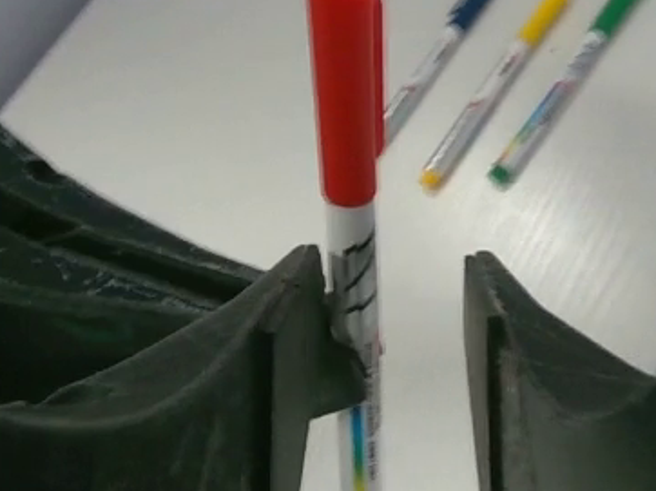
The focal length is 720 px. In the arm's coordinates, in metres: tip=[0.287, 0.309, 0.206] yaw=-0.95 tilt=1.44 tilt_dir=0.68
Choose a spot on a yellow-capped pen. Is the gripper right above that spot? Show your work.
Yellow-capped pen: at (473, 115)
Going straight down, the gripper lands at: (406, 258)
Offset right in the image ~ -0.045 m (measured parallel to the ground, though from here the point appears right of the landing spot)
Offset up in the image ~ 0.175 m
Image right, in the arm's axes = (cos(yaw), sin(yaw)) = (cos(-0.95), sin(-0.95)) = (0.582, -0.813)
Image up, in the arm's axes = (-sin(yaw), cos(yaw)) = (0.813, 0.582)
Move = offset right * image right + offset up * image up = -0.045 * (0.582, -0.813) + 0.175 * (0.813, 0.582) = (0.116, 0.138) m
Target = tip + move = (0.287, 0.309) + (0.116, 0.138) = (0.403, 0.447) m
Distance to move = sqrt(0.116**2 + 0.138**2) = 0.180 m
Lined up (within 0.02 m)? 0.180 >= 0.02, so no
